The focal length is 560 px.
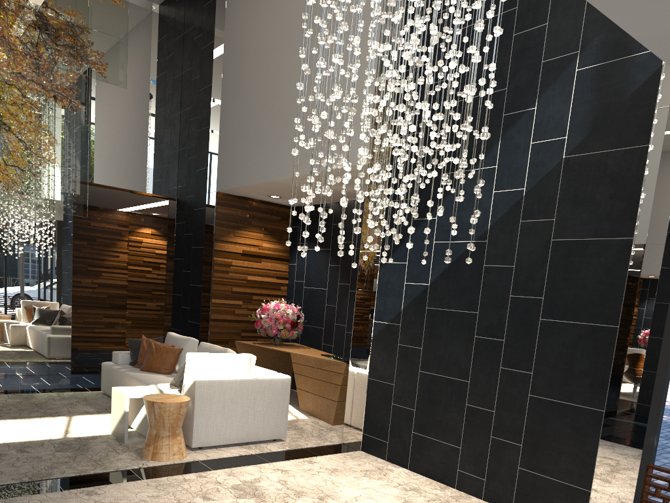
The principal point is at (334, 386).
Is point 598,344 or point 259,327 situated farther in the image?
point 259,327

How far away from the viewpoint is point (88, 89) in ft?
23.2

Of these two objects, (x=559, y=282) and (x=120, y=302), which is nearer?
(x=559, y=282)

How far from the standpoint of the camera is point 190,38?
8.38 metres

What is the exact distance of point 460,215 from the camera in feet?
15.1

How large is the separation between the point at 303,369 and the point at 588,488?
404cm

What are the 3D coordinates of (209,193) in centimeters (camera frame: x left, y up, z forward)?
(180, 277, 807)

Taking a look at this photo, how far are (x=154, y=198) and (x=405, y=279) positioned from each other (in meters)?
5.73

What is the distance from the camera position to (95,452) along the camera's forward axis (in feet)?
15.9

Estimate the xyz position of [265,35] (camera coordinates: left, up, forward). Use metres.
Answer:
(0.83, 4.22, 6.78)

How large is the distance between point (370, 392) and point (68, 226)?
5.40m

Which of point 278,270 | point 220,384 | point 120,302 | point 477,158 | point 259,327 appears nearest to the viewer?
point 477,158

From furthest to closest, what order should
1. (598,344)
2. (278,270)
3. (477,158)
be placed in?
(278,270), (477,158), (598,344)

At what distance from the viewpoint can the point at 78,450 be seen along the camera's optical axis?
4860 mm

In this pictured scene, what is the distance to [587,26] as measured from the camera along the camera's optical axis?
374 cm

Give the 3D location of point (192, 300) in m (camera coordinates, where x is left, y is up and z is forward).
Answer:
(2.18, 1.32, 8.62)

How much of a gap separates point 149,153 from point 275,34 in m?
2.92

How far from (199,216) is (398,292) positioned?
441 cm

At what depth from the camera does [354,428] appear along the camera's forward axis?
5.72 meters

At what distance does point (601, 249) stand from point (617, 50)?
4.09 feet

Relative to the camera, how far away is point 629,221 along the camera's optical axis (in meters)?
3.57

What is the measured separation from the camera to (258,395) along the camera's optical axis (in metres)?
5.44

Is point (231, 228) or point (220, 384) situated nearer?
point (220, 384)
